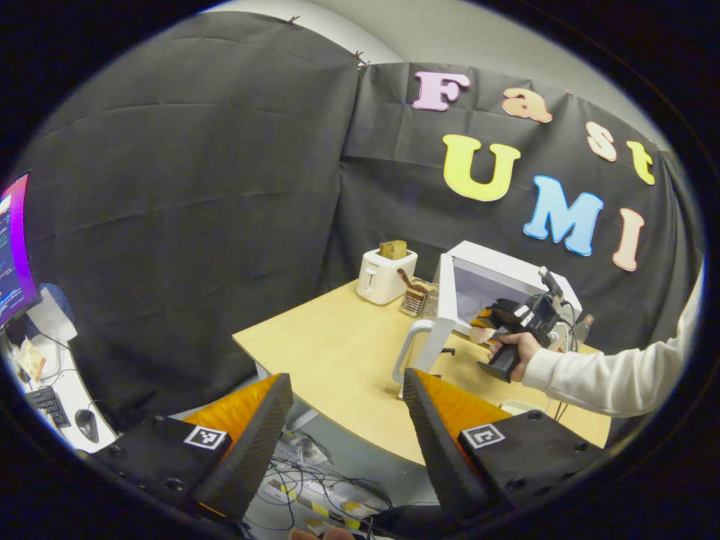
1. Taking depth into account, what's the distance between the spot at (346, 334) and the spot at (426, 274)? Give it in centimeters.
65.7
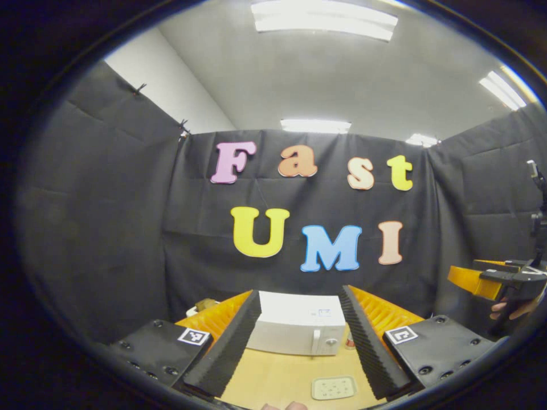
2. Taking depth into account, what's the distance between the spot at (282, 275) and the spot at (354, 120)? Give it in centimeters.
305.2
